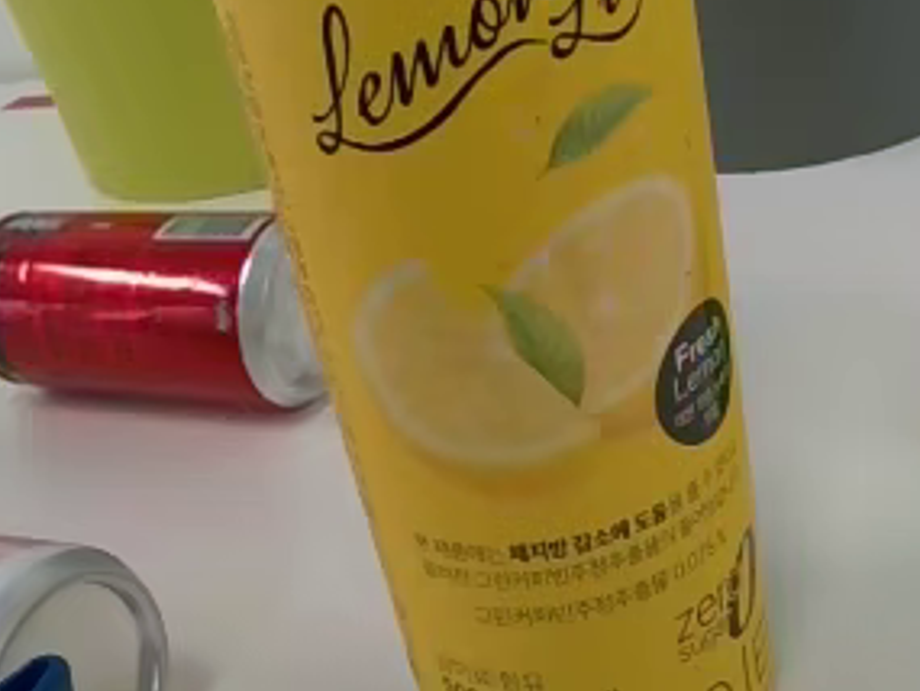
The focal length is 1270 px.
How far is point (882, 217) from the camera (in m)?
0.390
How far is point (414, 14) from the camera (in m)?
0.143
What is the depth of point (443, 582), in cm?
18.8
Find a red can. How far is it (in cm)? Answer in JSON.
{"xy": [195, 305], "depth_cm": 33.0}
